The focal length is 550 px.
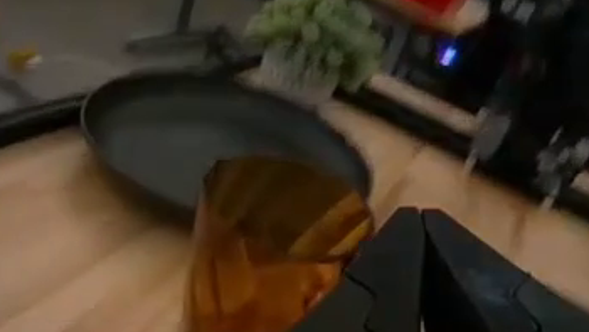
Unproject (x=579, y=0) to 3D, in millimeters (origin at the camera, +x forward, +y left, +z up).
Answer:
(419, -237, 137)

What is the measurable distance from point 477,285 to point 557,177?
630 millimetres

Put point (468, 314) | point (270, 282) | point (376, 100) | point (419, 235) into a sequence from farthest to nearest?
point (376, 100)
point (270, 282)
point (419, 235)
point (468, 314)

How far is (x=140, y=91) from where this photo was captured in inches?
21.04

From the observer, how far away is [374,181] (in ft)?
1.80

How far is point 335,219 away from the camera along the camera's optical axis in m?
0.29

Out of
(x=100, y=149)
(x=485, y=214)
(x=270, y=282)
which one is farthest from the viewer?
(x=485, y=214)

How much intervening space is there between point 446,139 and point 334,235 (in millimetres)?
420

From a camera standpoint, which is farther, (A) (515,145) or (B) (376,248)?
(A) (515,145)

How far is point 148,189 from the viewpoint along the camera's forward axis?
0.40 metres

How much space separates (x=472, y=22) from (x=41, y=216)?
6.111 ft

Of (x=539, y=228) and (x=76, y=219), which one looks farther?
(x=539, y=228)

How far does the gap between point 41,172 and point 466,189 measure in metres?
0.42

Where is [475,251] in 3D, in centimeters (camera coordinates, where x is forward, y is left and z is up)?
(8.1, -2.8, -1.3)

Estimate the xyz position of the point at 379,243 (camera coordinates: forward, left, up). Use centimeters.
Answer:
(8.7, -1.4, -1.2)

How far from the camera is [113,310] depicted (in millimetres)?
333

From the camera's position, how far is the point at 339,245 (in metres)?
0.28

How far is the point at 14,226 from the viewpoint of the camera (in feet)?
1.20

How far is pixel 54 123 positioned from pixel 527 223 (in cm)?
46.9

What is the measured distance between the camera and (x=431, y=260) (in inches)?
3.37

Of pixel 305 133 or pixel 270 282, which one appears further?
pixel 305 133

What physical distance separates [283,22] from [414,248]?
54.3 centimetres

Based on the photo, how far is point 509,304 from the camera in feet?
0.21
